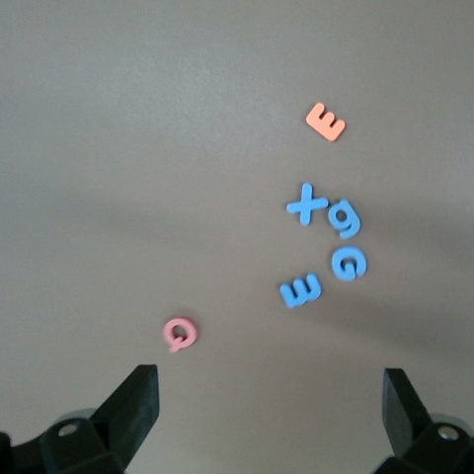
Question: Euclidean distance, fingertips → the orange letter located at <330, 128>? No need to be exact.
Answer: It measures 240 mm.

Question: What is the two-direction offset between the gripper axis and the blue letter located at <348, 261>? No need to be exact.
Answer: It's 60 mm to the right and 25 mm up.

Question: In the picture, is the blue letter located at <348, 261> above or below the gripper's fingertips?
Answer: In the picture, the blue letter located at <348, 261> is above the gripper's fingertips.

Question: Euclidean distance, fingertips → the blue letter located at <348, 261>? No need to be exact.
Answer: It measures 215 mm.

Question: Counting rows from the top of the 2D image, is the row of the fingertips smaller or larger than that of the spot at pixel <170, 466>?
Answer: The row number is smaller for the fingertips.

